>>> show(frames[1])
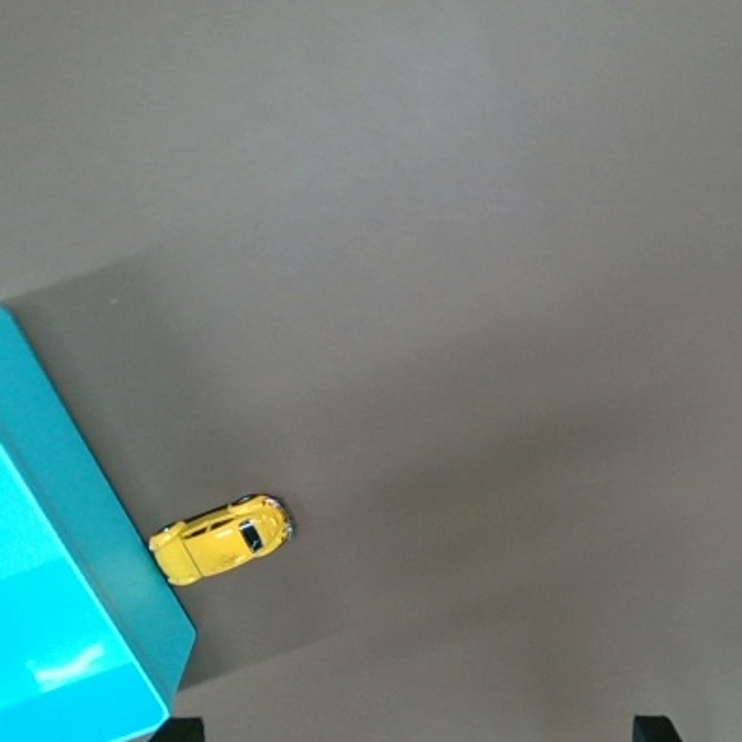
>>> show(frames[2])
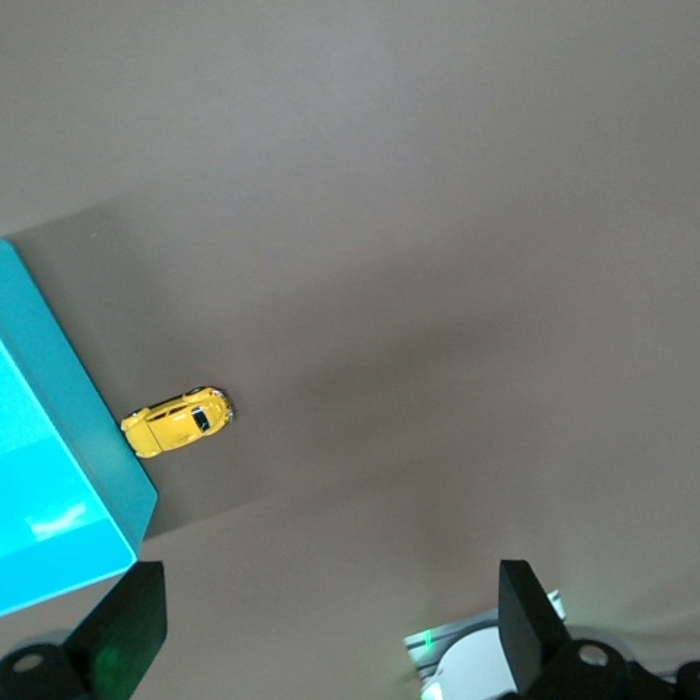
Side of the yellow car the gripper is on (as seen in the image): right
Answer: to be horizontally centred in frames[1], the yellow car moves right.
